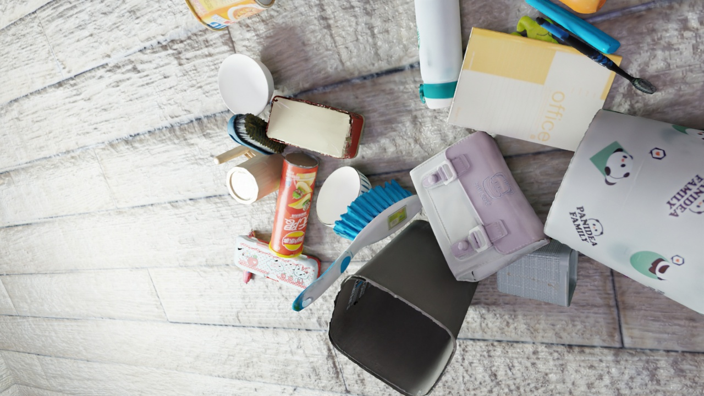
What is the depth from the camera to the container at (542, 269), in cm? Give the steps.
Edge pixels: (497, 273), (577, 273)
Actual size parallel to the image plane ≈ 12.8 cm
Size in pixels = 577 - 497 = 80 px
Focal length ≈ 500 px
Depth = focal length · actual size / size in pixels = 500 · 12.8 / 80 = 80.0 cm
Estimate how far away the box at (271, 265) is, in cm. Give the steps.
Edge pixels: (234, 256), (319, 268)
Actual size parallel to the image plane ≈ 18.8 cm
Size in pixels = √((319 - 234)² + (268 - 256)²) = 86 px
Depth = focal length · actual size / size in pixels = 500 · 18.8 / 86 = 109.3 cm
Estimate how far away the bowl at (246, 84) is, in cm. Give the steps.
Edge pixels: (242, 54), (242, 114)
Actual size parallel to the image plane ≈ 11.3 cm
Size in pixels = 114 - 54 = 60 px
Depth = focal length · actual size / size in pixels = 500 · 11.3 / 60 = 94.2 cm
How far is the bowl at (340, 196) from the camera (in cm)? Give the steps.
Edge pixels: (361, 172), (317, 217)
Actual size parallel to the image plane ≈ 11.6 cm
Size in pixels = √((361 - 317)² + (217 - 172)²) = 63 px
Depth = focal length · actual size / size in pixels = 500 · 11.6 / 63 = 92.1 cm
